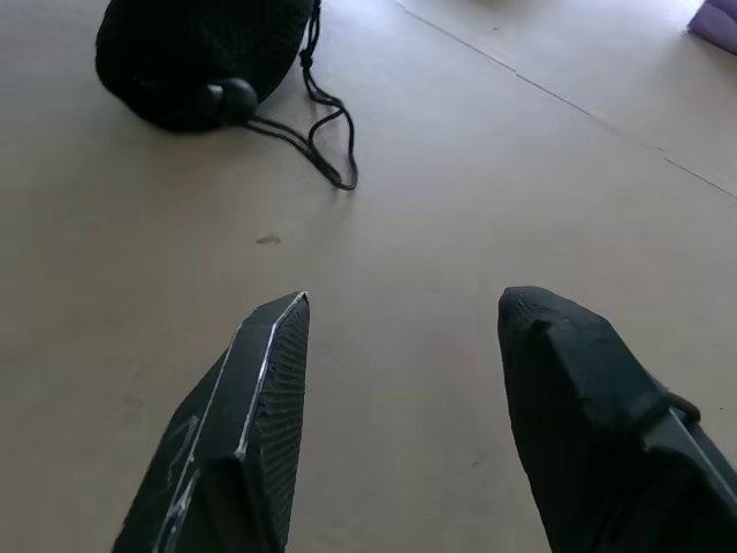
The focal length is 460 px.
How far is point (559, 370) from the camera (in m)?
0.065
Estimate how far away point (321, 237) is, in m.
0.170
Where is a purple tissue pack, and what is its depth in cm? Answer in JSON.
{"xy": [715, 22], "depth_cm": 36.0}
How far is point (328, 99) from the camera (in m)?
0.226
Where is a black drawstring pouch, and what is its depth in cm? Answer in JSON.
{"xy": [196, 52], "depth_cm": 17.8}
